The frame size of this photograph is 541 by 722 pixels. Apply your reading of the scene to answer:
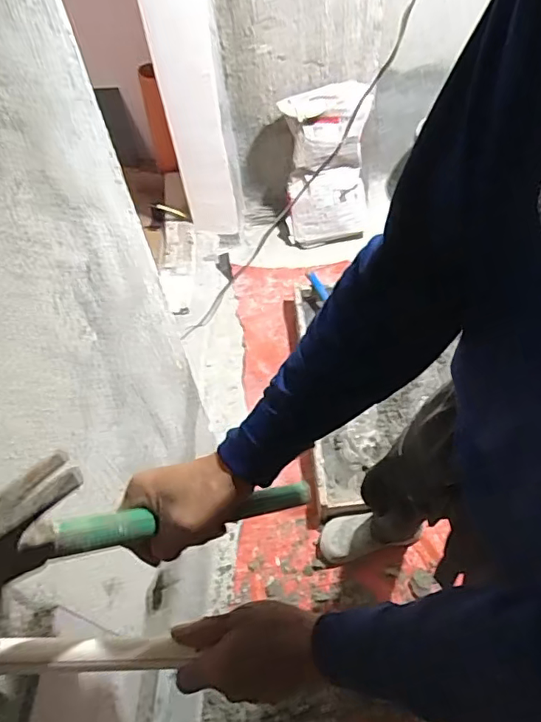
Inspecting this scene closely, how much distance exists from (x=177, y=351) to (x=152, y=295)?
0.193 m

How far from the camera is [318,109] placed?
169.4cm

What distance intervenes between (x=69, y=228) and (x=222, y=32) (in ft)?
4.434

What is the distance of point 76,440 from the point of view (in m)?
0.632

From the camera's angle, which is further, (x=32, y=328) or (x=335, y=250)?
(x=335, y=250)

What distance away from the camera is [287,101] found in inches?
66.45

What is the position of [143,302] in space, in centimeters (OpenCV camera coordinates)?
(-18.8, -8.7, 86.8)

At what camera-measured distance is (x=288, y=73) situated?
1786 mm

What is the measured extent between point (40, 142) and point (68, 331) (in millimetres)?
188

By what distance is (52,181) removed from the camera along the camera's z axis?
1.944 ft

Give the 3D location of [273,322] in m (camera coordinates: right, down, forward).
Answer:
(0.027, -0.123, 1.813)

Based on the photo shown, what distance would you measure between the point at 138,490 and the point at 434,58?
197.9 cm

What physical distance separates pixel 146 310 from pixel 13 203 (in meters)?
0.365

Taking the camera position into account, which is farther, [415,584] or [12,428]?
[415,584]

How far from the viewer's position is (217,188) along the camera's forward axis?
6.282 ft

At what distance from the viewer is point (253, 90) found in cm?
181.6

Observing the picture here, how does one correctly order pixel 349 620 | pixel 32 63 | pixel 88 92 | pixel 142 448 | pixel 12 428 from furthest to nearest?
pixel 142 448 → pixel 88 92 → pixel 32 63 → pixel 12 428 → pixel 349 620

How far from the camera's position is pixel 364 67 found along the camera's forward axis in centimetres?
168.5

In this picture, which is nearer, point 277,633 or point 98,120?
point 277,633

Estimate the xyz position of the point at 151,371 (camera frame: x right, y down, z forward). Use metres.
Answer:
(-0.182, 0.020, 0.894)

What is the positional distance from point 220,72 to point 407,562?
157.6 centimetres

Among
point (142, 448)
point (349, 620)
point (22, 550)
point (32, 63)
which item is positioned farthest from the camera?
point (142, 448)

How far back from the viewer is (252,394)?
1.656 m
